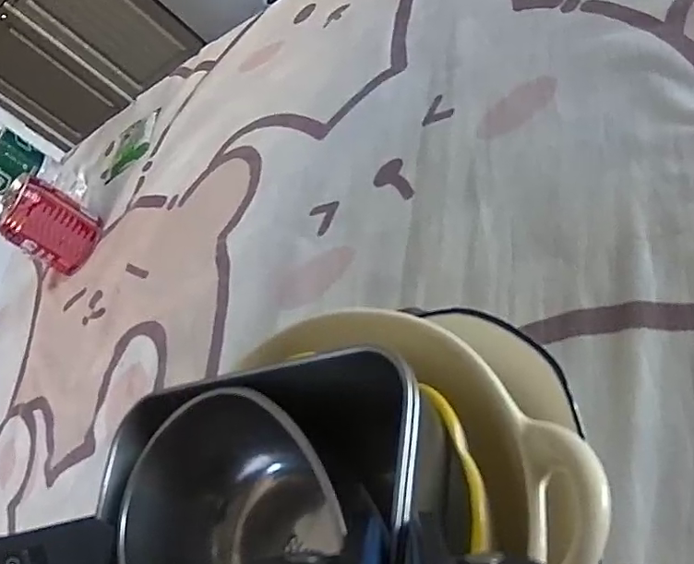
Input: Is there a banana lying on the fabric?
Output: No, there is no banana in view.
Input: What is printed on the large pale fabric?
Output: It has cartoon animals with simple faces and pink cheeks, drawn in brownish outlines.
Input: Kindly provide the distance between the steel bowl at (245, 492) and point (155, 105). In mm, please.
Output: Looks like 591 millimeters.
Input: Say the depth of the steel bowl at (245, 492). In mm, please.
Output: I'd estimate 204 millimeters.
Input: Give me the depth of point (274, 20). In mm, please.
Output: That's 620 millimeters.
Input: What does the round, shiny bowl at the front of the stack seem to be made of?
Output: It seems to be made of metal.
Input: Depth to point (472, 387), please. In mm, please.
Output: That's 209 millimeters.
